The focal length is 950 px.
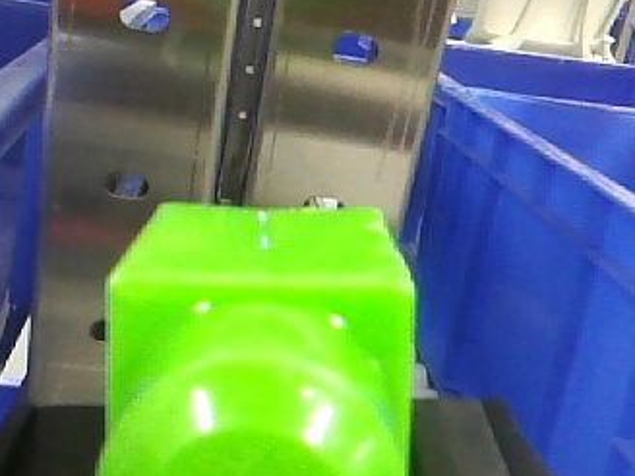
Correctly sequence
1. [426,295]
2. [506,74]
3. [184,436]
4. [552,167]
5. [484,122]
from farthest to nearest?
1. [506,74]
2. [426,295]
3. [484,122]
4. [552,167]
5. [184,436]

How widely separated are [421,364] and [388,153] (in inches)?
13.16

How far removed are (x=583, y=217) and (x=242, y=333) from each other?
1.085 ft

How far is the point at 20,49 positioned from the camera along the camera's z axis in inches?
24.00

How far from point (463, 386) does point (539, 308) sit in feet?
0.337

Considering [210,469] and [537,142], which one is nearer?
[210,469]

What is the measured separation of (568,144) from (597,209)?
273 millimetres

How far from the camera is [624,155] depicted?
0.660 m

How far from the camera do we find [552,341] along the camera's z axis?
418 mm

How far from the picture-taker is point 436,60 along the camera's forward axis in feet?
0.874

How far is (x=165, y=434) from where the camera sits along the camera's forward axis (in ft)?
0.267

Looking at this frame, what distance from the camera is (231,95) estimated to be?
10.27 inches

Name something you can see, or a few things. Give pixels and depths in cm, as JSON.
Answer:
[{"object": "green block", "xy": [258, 335], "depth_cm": 9.0}]

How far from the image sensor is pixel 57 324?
28.0 centimetres

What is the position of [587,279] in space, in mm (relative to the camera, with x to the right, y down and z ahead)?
(106, 16, 391)

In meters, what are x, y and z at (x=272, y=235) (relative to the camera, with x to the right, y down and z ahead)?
(-0.005, 0.000, 0.109)

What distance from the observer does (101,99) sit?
0.825 feet

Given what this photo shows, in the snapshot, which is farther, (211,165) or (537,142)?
(537,142)
